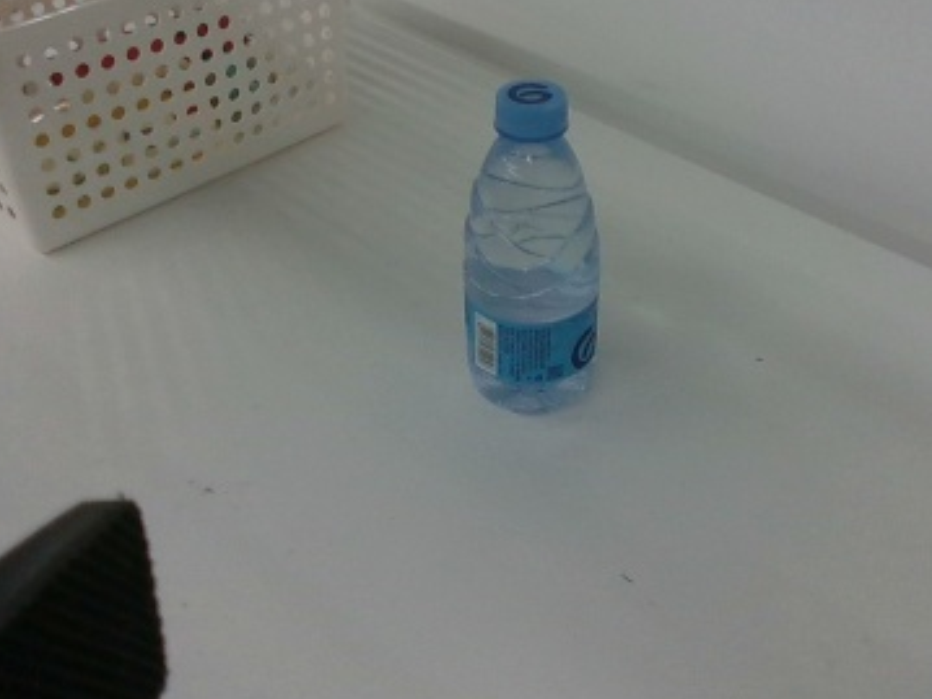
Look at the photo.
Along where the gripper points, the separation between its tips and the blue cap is 40.9 cm.
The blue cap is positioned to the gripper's left.
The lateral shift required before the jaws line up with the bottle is 1.0 cm to the left.
